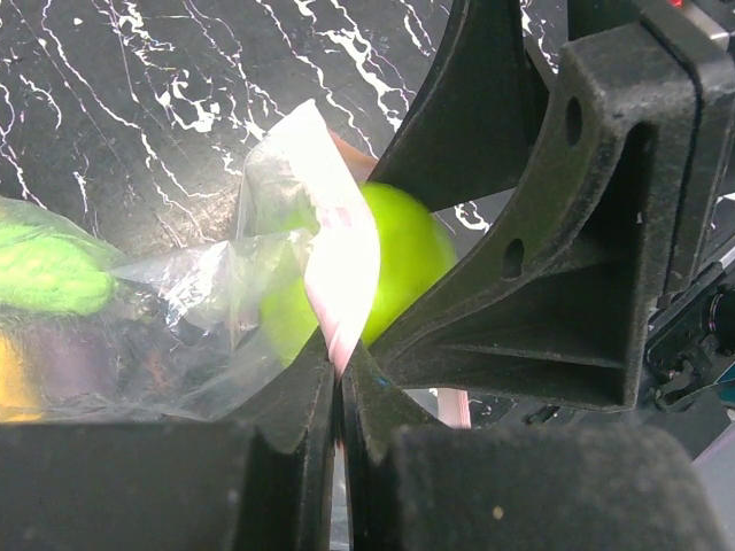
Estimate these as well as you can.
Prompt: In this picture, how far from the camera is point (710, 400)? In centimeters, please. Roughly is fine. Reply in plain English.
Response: Point (710, 400) appears at a camera distance of 47 cm.

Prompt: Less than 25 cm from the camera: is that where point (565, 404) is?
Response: Yes.

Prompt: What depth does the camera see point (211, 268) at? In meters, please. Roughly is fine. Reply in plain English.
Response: The camera is separated from point (211, 268) by 0.31 m.

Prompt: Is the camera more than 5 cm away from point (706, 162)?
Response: Yes.

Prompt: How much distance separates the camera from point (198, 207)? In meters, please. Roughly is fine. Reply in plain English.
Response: From where the picture was taken, point (198, 207) is about 0.34 m away.

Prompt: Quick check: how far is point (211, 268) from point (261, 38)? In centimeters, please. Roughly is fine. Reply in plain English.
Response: The direct distance between point (211, 268) and point (261, 38) works out to 18 cm.

